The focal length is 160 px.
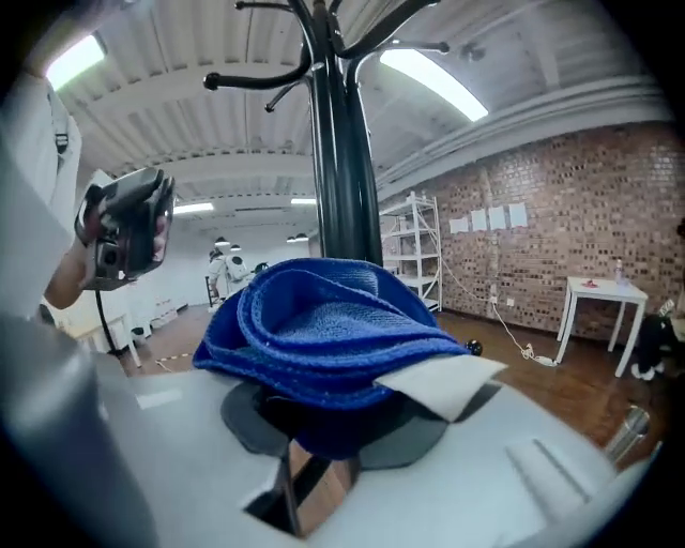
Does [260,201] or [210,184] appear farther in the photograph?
[260,201]

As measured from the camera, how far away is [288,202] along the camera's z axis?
13.502 feet

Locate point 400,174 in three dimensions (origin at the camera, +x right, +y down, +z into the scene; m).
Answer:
(1.055, -1.699, 2.512)

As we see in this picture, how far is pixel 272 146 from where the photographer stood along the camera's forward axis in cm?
192.0

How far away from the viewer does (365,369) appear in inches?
2.32

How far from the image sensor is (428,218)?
238.3 cm

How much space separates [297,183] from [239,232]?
2.56 metres

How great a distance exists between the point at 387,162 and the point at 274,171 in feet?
6.81

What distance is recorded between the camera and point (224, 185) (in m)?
2.72

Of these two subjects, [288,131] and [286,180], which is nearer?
[288,131]

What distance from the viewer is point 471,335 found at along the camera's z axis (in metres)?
1.56

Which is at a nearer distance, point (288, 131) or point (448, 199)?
point (288, 131)

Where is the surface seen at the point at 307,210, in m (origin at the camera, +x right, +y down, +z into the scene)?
(-0.977, -1.766, 4.479)

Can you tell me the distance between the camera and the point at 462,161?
5.377 feet

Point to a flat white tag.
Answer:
(439, 384)

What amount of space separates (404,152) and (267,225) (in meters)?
4.17

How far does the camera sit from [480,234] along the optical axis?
169.6 centimetres

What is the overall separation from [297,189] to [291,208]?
749mm
